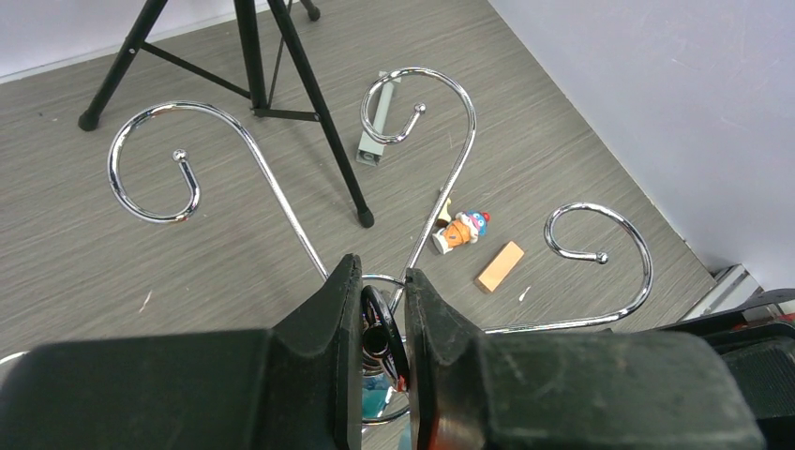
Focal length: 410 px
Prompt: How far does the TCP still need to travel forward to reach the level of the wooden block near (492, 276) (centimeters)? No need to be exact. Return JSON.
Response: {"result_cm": 20}

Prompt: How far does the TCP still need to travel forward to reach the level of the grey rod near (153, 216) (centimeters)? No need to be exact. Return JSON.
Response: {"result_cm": 22}

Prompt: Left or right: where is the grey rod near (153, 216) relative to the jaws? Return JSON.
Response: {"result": "left"}

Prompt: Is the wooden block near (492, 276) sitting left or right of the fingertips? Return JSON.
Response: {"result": "right"}

